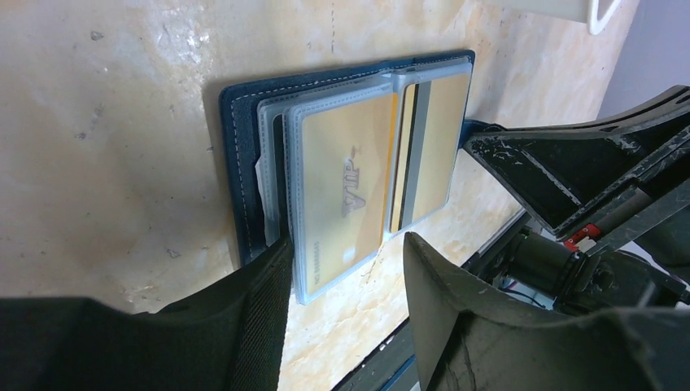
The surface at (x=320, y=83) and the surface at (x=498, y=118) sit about 19.1 cm from each other.
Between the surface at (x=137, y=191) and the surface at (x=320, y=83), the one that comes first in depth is the surface at (x=137, y=191).
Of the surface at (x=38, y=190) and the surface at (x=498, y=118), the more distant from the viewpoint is the surface at (x=498, y=118).
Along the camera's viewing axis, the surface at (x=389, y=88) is 15.0 cm out.
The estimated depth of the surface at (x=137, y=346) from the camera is 4.2 cm.
